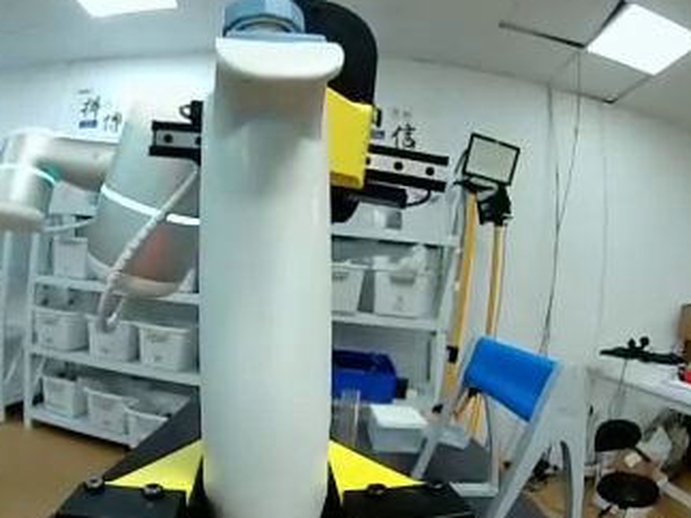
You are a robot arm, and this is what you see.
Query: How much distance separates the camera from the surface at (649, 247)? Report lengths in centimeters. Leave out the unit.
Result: 286.1
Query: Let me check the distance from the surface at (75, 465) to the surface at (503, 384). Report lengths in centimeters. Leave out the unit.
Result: 224.2
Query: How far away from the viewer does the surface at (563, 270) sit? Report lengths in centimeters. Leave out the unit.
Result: 281.2
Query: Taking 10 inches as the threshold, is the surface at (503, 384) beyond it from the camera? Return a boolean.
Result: true
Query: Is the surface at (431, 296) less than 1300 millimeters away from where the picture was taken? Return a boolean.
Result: false
